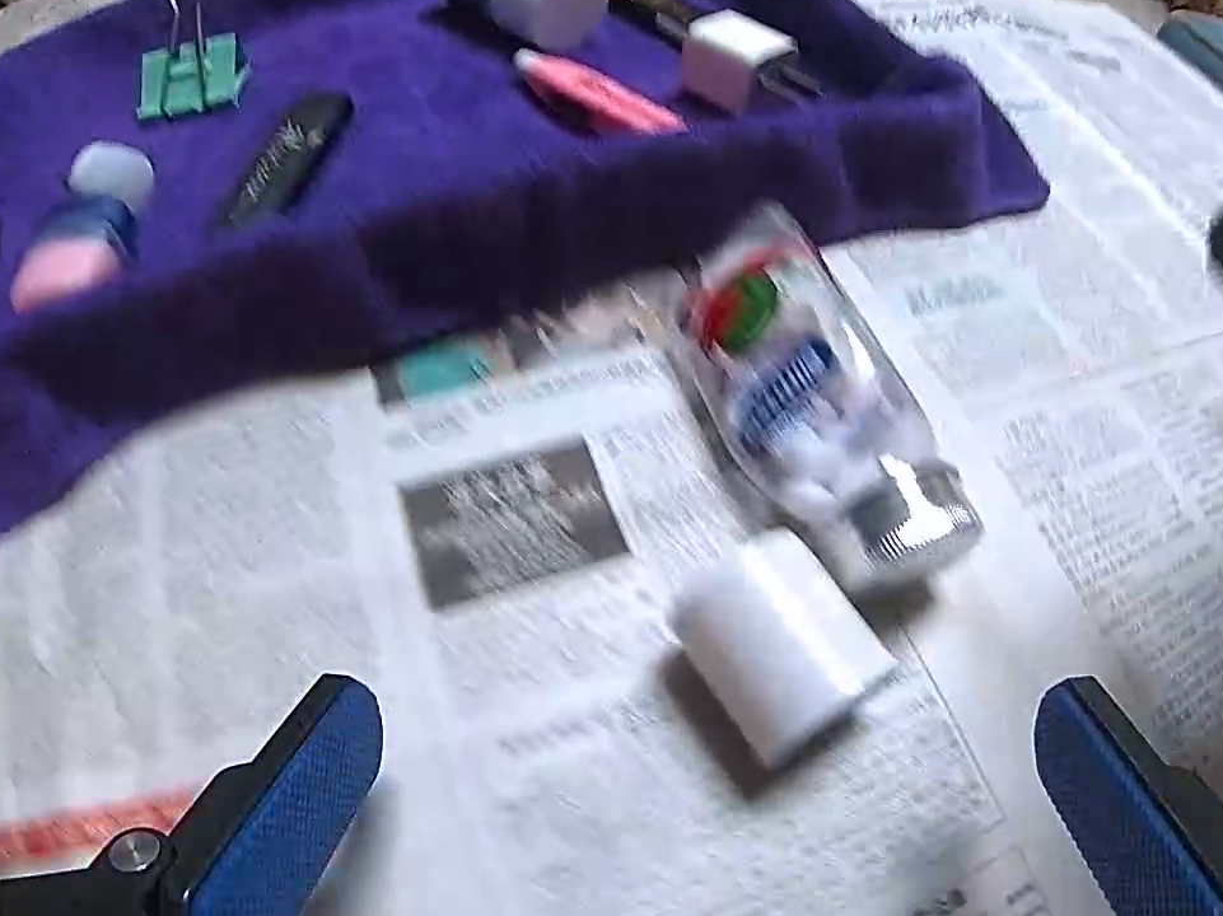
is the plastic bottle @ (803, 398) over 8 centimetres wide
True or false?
false
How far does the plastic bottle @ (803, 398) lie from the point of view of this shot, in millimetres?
Looking through the camera, the plastic bottle @ (803, 398) is about 144 millimetres away.
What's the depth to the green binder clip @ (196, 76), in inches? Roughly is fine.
The green binder clip @ (196, 76) appears at a camera distance of 8 inches.
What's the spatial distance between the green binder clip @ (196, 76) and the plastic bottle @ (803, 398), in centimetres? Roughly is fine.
The direct distance between the green binder clip @ (196, 76) and the plastic bottle @ (803, 398) works out to 25 centimetres.
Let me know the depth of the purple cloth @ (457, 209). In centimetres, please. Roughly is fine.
The camera is separated from the purple cloth @ (457, 209) by 16 centimetres.
